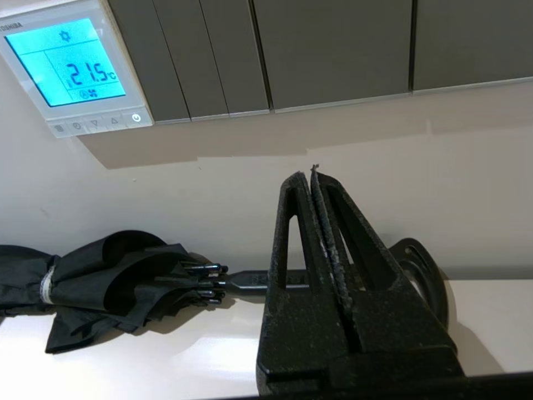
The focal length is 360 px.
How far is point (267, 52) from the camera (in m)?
0.21
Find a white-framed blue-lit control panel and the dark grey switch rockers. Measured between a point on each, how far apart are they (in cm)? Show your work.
White-framed blue-lit control panel: pixel (66, 66), depth ~ 23.5 cm
Dark grey switch rockers: pixel (217, 56), depth ~ 21.6 cm
Gap across the image ~ 10.3 cm
Depth gap = 23.5 - 21.6 = 1.9 cm
Total distance = sqrt(gap across the image**2 + depth gap**2) = sqrt(10.3**2 + 1.9**2) = 10.5 cm
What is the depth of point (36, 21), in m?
0.22
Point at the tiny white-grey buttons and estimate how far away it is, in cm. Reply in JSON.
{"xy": [94, 123], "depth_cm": 26.2}
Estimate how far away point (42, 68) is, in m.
0.24
